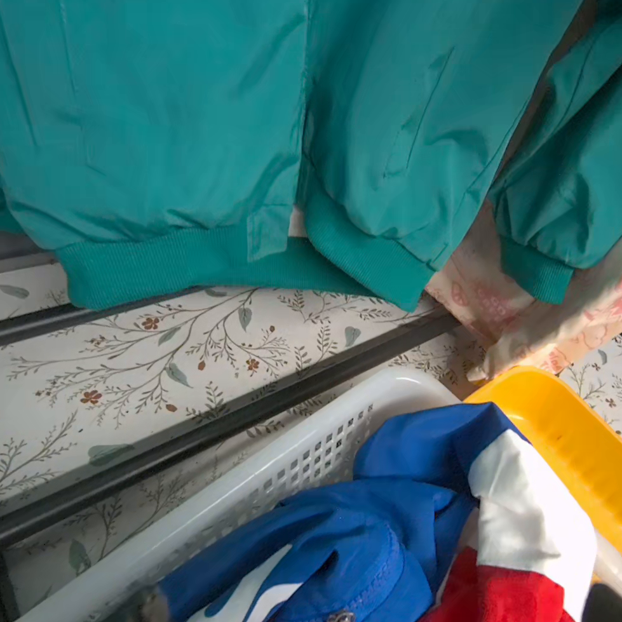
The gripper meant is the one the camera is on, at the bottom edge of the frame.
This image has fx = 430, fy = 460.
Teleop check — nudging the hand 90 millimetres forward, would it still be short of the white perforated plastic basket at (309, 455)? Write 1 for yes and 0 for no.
1

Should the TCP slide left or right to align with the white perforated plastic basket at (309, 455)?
Left, no doubt.

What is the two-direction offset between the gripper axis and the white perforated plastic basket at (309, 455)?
You'd move 42 millimetres to the left and 96 millimetres down.

